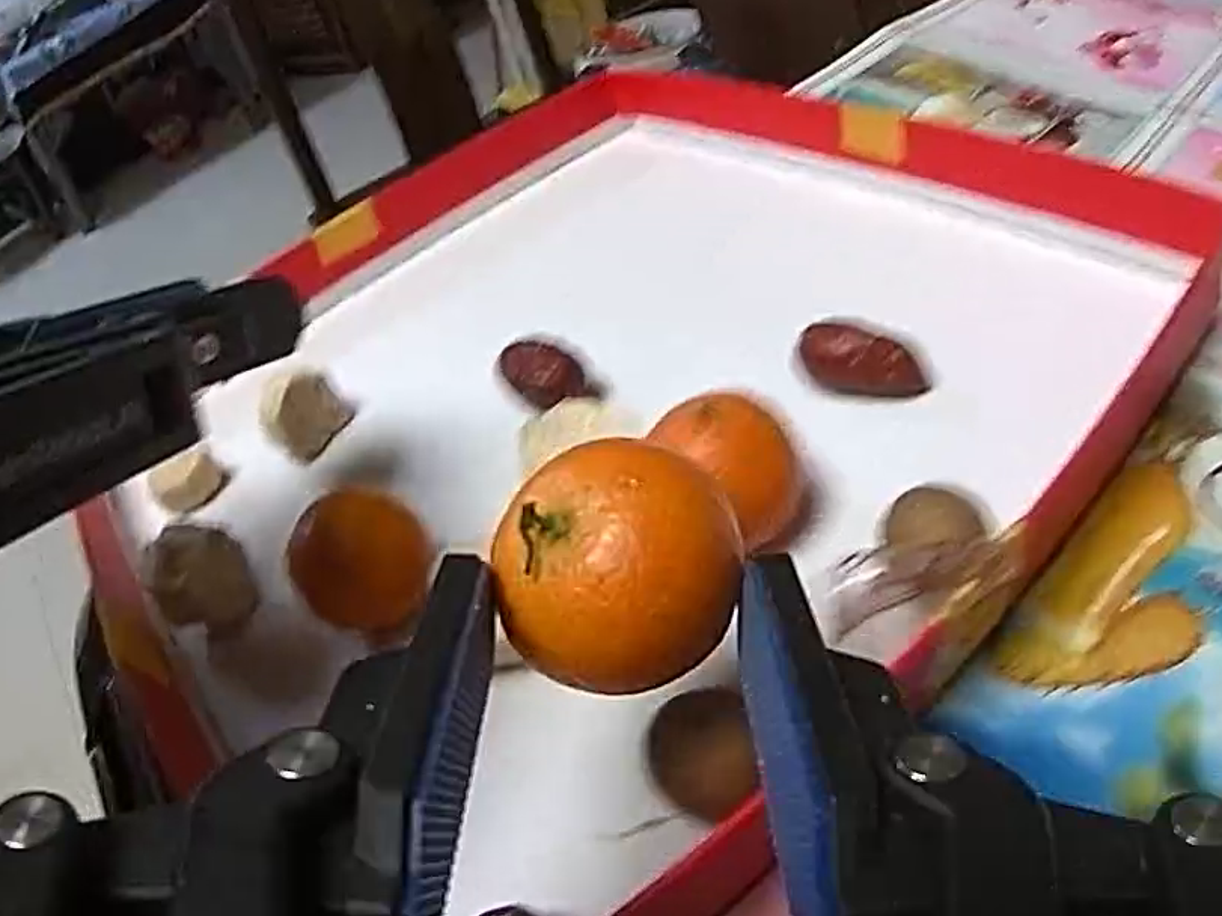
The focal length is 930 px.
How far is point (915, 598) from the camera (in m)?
0.139
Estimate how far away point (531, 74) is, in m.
2.145
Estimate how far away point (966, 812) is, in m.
0.068
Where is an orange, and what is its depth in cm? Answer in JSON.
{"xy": [615, 552], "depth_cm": 11.2}
